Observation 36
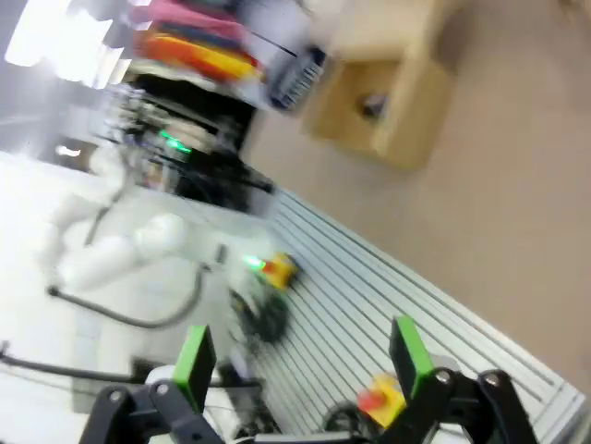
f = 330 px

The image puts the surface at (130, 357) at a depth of 7 feet.
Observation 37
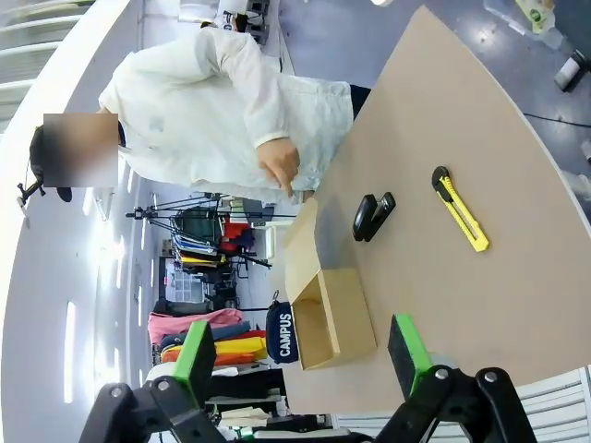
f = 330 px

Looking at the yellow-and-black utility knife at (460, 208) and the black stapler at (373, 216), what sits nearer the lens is the yellow-and-black utility knife.
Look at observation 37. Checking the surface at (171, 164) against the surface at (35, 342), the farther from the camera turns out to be the surface at (35, 342).
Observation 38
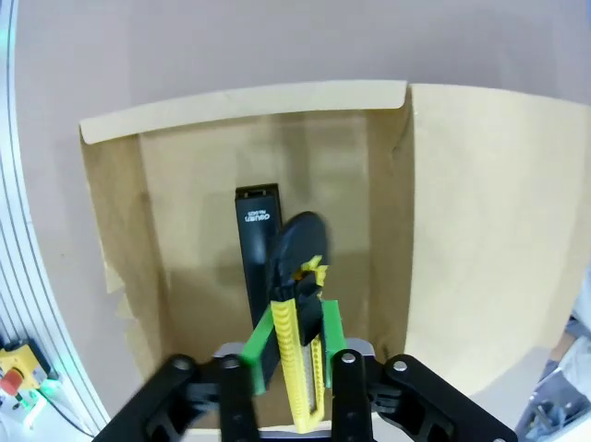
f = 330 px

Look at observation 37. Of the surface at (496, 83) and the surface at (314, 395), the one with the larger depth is the surface at (314, 395).
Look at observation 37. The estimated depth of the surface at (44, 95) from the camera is 8 feet.
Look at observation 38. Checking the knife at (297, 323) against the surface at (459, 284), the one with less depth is the knife at (297, 323).
